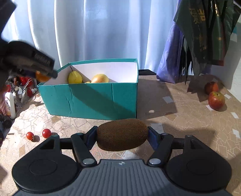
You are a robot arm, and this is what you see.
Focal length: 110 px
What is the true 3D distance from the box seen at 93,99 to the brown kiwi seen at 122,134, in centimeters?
16.5 cm

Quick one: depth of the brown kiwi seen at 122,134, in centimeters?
Maybe 11.5 cm.

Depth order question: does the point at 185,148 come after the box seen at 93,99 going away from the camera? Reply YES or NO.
NO

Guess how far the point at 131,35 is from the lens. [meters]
0.509 m.

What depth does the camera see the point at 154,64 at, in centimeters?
I'd say 60.7 cm.

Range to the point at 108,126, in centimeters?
That's 12.2 cm.

